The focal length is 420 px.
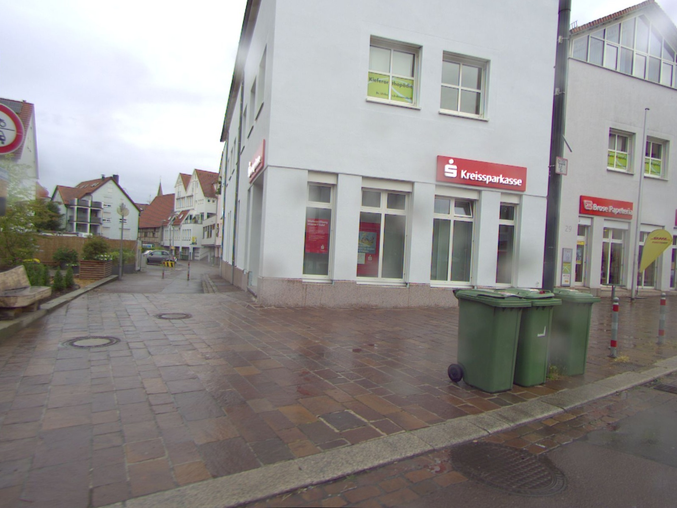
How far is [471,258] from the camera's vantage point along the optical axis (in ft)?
39.6

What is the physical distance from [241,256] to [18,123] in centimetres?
911

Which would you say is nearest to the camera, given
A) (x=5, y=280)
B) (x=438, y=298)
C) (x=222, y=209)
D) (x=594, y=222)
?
(x=5, y=280)

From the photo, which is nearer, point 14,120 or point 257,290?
point 14,120

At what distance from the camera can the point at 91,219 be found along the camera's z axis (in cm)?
7620

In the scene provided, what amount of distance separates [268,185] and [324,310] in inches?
129

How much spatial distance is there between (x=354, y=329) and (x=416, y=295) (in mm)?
1916

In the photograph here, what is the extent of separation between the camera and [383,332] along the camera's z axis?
36.5ft

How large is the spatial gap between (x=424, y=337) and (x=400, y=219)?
123 inches

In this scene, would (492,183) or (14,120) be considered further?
(492,183)

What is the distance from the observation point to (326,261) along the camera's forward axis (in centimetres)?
1072

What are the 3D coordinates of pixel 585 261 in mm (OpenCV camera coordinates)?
(9677, 284, 16981)

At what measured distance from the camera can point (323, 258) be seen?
36.4 ft

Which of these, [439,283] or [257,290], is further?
[439,283]

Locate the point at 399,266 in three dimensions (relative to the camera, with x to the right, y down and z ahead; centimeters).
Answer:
(164, 32, 1141)

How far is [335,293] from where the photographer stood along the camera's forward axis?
10585 millimetres

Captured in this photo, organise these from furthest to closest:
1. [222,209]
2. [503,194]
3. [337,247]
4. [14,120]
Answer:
1. [222,209]
2. [503,194]
3. [337,247]
4. [14,120]

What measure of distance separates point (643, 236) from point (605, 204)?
2.04 m

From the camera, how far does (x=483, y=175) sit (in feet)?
38.7

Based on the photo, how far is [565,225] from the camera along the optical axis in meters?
16.4

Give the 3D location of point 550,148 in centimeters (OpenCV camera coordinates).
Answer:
(262, -126, 535)

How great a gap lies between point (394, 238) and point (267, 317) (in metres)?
4.10

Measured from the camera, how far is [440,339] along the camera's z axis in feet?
38.7
